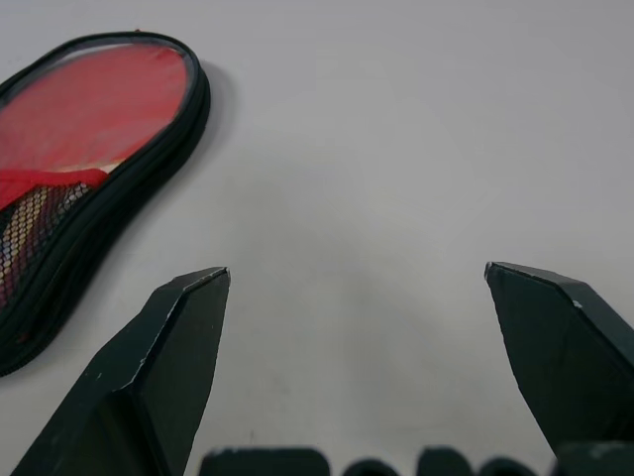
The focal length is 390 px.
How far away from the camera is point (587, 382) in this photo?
65 millimetres

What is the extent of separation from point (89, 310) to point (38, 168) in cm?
10.5

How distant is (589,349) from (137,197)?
220 millimetres

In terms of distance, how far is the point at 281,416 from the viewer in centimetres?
14.8

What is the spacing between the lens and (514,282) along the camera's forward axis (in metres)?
0.089

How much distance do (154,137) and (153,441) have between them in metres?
0.207

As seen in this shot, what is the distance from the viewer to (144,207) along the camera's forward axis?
22.9cm

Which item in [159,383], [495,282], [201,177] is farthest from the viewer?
[201,177]

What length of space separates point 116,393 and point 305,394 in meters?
0.105

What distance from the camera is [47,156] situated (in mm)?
242

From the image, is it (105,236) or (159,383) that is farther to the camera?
(105,236)

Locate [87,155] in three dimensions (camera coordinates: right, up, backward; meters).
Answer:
(-0.137, 0.051, -0.238)

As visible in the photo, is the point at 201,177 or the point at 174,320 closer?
the point at 174,320

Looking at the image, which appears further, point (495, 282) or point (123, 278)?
point (123, 278)

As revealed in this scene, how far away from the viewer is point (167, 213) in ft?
0.735

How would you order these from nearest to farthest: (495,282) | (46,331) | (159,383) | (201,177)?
(159,383) < (495,282) < (46,331) < (201,177)

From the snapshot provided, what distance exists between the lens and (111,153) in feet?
0.773

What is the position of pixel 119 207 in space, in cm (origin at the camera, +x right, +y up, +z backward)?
(-10.6, 1.7, -21.5)

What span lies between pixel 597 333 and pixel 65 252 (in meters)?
0.210

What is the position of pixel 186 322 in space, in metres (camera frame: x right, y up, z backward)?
(-0.023, -0.016, -0.073)

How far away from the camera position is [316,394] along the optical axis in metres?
0.150

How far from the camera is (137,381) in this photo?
58 mm
